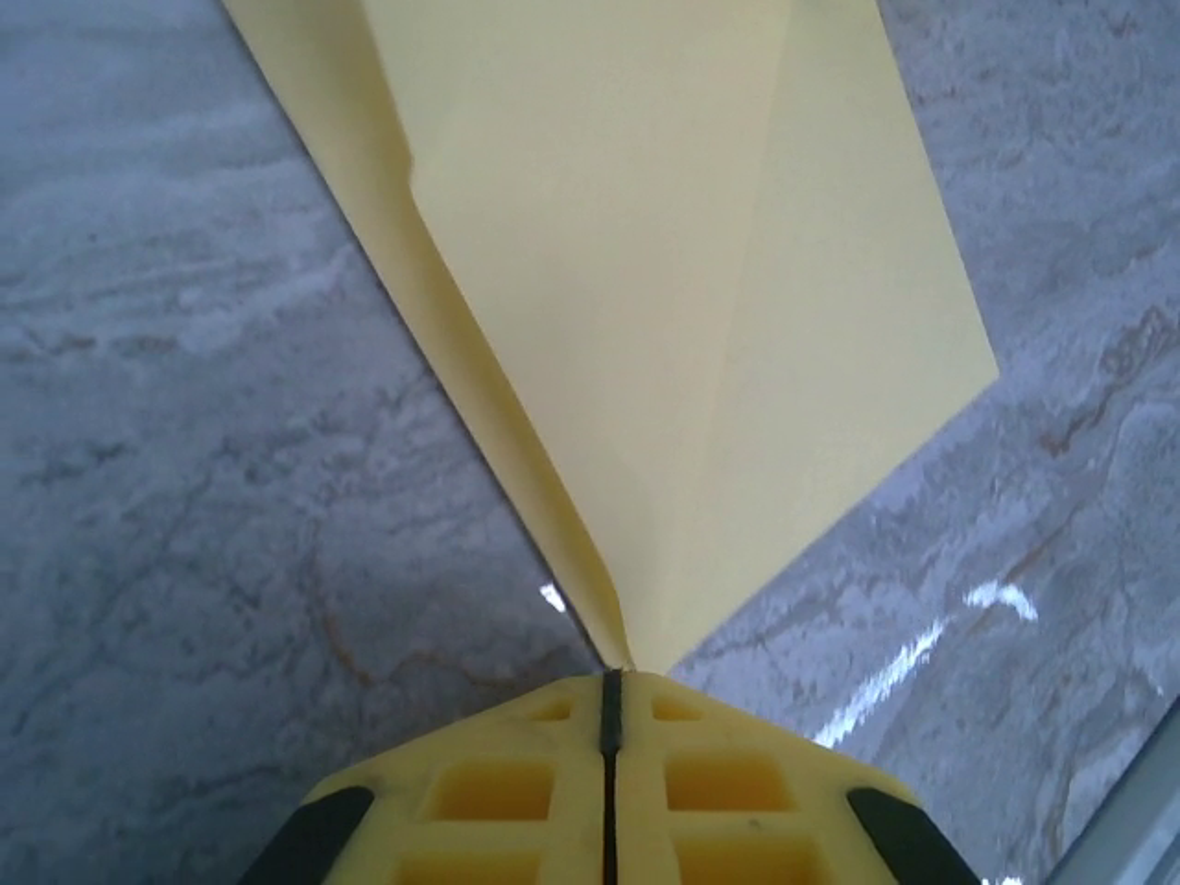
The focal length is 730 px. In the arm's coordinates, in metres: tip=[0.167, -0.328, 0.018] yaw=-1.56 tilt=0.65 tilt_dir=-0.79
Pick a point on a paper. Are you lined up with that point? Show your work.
Paper: at (673, 198)
Spot straight below the gripper: (590, 702)
Error right in the picture: about 0.012 m
Error up in the picture: about 0.069 m
Picture right, in the arm's axes = (cos(yaw), sin(yaw)) = (cos(-1.56), sin(-1.56)) = (0.011, -1.000)
Picture up, in the arm's axes = (-sin(yaw), cos(yaw)) = (1.000, 0.011)
Move = error right * picture right + error up * picture up = 0.012 * (0.011, -1.000) + 0.069 * (1.000, 0.011) = (0.069, -0.011) m
New position = tip + move = (0.167, -0.328) + (0.069, -0.011) = (0.236, -0.339) m
Length of the move = sqrt(0.069^2 + (-0.011)^2) = 0.070 m
Lined up (within 0.02 m)? 0.070 >= 0.02, so no
